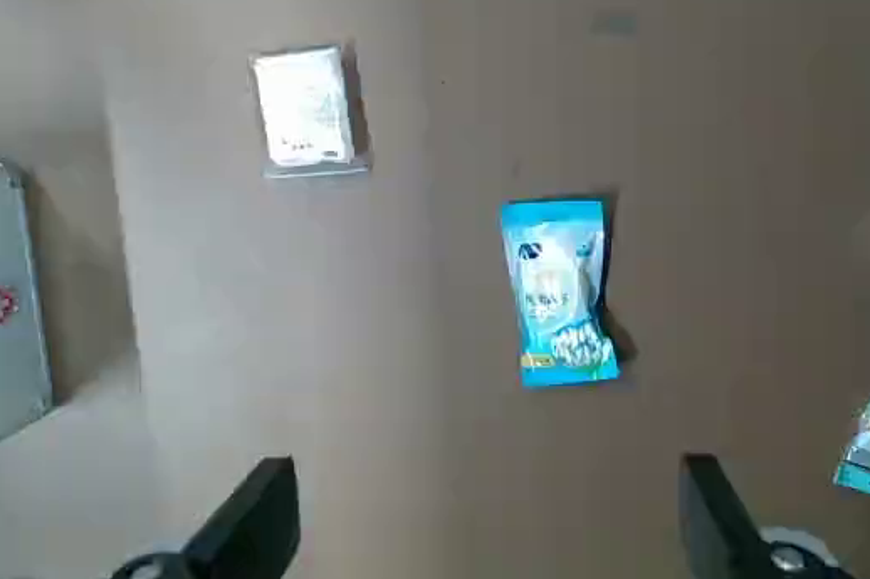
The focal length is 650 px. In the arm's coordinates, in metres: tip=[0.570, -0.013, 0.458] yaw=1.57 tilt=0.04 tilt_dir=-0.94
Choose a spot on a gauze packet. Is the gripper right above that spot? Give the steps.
Gauze packet: at (553, 239)
Spot straight below the gripper: (540, 226)
Gap right in the image ≈ 0.012 m
Gap up in the image ≈ -0.012 m
Image right, in the arm's axes = (cos(yaw), sin(yaw)) = (cos(1.57), sin(1.57)) = (0.001, 1.000)
Image up, in the arm's axes = (-sin(yaw), cos(yaw)) = (-1.000, 0.001)
Move = gap right × image right + gap up × image up = 0.012 × (0.001, 1.000) + (-0.012) × (-1.000, 0.001) = (0.012, 0.012) m
Goal = tip + move = (0.570, -0.013) + (0.012, 0.012) = (0.582, -0.001) m
Distance to move = √(0.012² + 0.012²) = 0.017 m
Lined up (within 0.02 m)? 0.017 < 0.02, so yes
